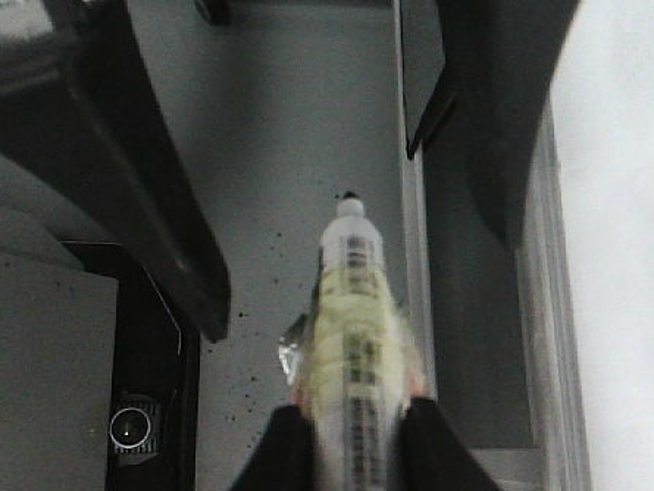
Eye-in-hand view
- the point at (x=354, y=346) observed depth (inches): 4.7
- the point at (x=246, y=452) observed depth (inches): 41.2
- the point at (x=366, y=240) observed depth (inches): 6.0
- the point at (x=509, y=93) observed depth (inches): 5.1
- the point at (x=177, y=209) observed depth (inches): 5.6
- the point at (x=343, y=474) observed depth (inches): 3.7
